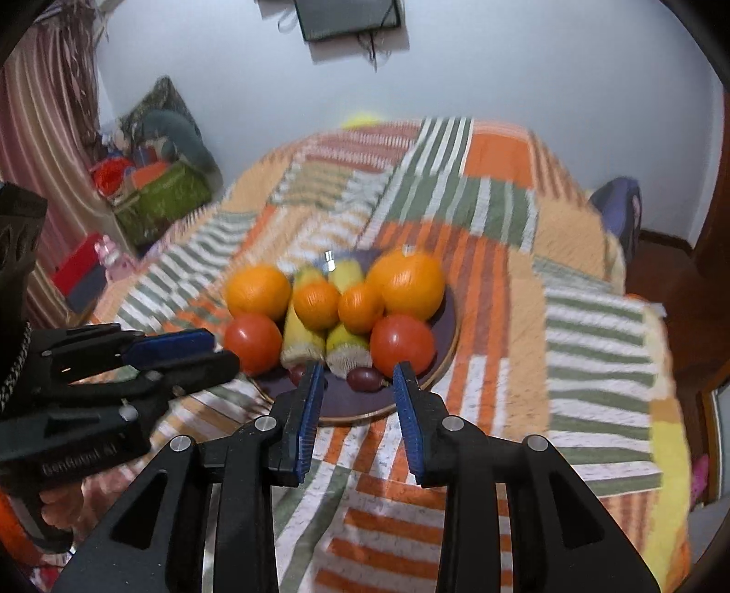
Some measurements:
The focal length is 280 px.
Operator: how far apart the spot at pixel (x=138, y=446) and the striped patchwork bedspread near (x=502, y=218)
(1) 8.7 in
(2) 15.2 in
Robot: 2
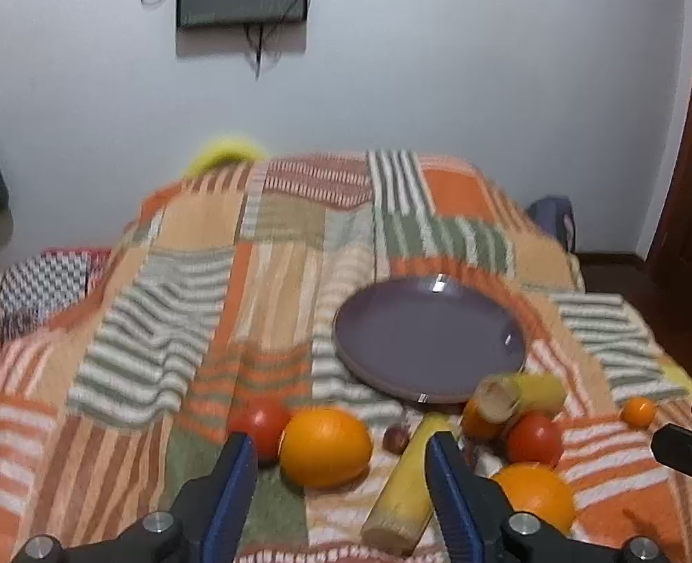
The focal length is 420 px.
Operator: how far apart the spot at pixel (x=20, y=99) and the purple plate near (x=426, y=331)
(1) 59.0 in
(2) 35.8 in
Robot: 1
